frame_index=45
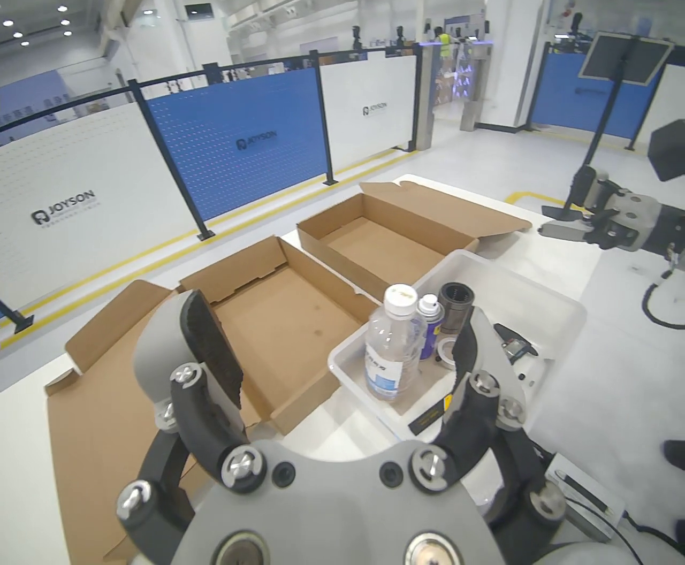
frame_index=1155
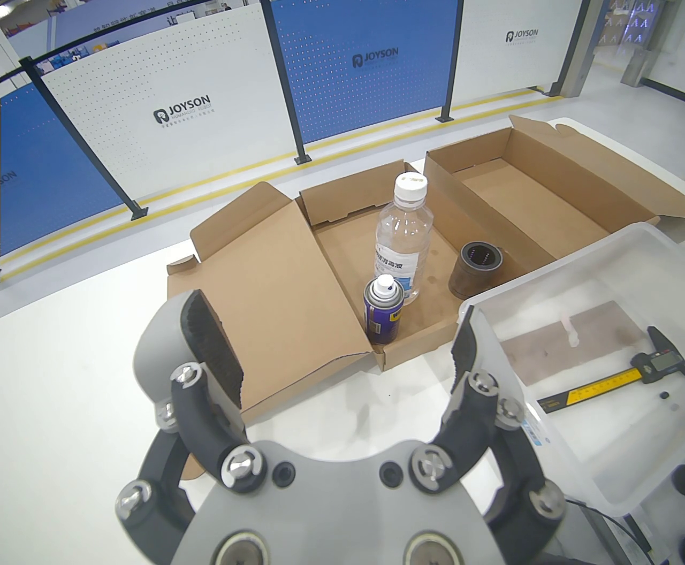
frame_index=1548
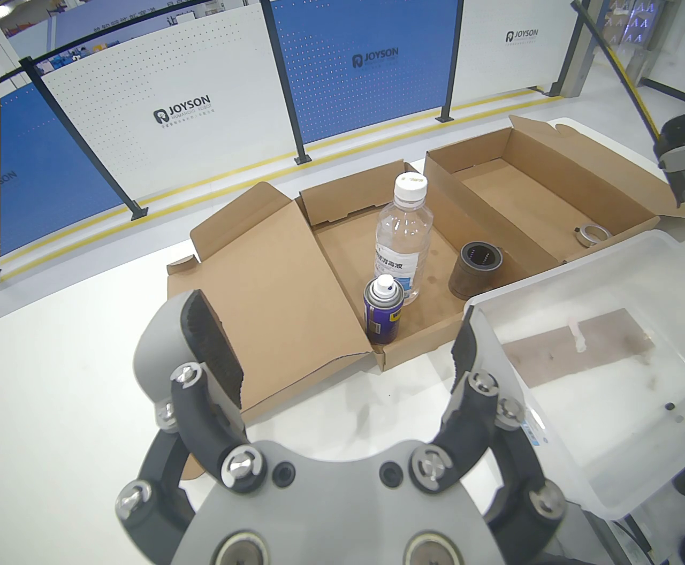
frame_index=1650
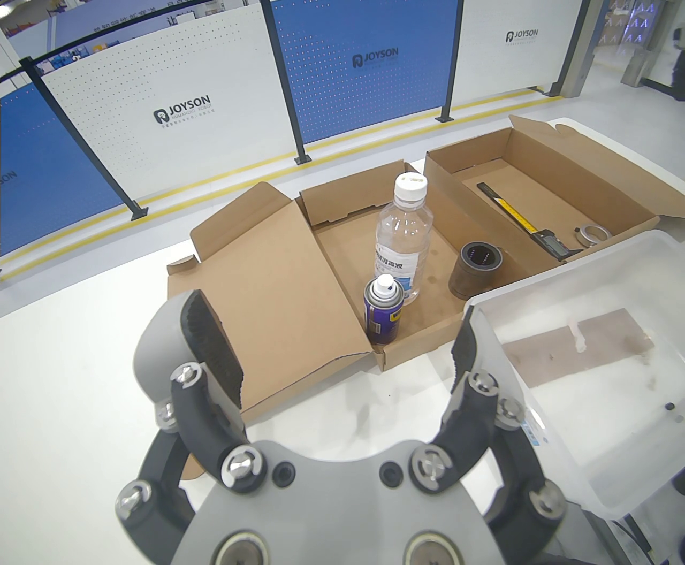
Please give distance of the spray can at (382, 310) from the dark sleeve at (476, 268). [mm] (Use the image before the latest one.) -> 139
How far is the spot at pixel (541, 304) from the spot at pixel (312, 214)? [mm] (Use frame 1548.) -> 383
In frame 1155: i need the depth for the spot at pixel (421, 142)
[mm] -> 2199
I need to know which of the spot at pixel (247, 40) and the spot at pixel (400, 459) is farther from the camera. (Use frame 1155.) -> spot at pixel (247, 40)
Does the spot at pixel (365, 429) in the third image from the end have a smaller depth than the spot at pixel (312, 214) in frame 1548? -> Yes
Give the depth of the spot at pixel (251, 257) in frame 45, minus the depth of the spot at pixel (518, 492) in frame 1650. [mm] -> 453
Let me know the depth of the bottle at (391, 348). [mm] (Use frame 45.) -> 259
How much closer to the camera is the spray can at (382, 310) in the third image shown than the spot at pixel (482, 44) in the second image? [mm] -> 1739
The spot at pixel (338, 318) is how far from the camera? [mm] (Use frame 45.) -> 458
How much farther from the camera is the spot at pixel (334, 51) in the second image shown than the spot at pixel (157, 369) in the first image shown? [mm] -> 1697
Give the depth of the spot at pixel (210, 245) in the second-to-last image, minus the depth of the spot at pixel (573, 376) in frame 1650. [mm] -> 156
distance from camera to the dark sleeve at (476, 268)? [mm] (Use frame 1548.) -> 312
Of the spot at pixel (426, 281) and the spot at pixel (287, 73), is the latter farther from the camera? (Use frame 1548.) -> Yes
